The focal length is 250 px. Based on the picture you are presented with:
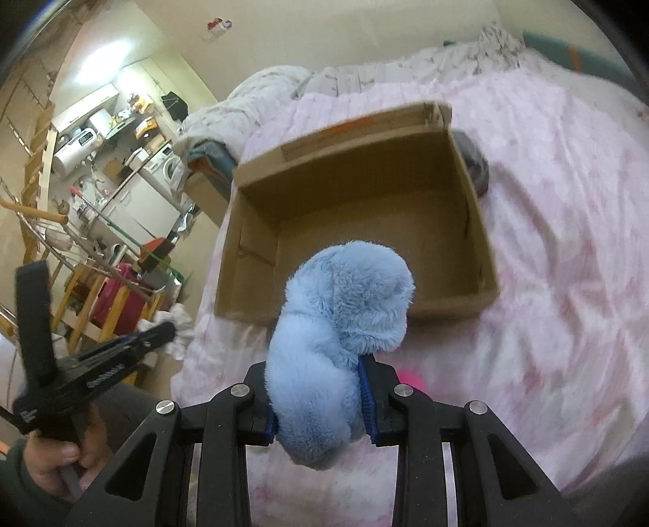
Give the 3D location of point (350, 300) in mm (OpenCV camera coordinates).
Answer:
(11, 8, 101)

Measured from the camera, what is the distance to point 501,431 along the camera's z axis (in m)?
0.051

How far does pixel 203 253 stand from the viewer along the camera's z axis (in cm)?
171.9

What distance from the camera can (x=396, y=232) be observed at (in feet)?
1.011

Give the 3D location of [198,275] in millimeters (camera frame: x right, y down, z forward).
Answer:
(-858, -42, 1577)

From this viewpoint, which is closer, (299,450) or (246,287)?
(299,450)

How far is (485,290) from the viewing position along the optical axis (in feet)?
0.605

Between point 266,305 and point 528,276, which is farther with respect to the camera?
point 266,305

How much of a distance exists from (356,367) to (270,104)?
0.974 metres

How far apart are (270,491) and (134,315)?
1.661 meters

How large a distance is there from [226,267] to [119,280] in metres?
1.417

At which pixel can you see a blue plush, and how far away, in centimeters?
[339,324], 10.0 centimeters

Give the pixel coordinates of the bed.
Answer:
(568, 203)

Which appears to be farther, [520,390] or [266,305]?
[266,305]

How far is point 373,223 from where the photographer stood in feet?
1.074

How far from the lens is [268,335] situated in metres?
0.329

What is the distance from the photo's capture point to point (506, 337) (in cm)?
18.6

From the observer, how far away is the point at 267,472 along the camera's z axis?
203 millimetres

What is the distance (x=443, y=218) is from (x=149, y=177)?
2962mm

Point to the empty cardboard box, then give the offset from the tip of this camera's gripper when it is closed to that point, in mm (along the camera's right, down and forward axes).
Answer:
[485,260], offset (136, -54, 48)
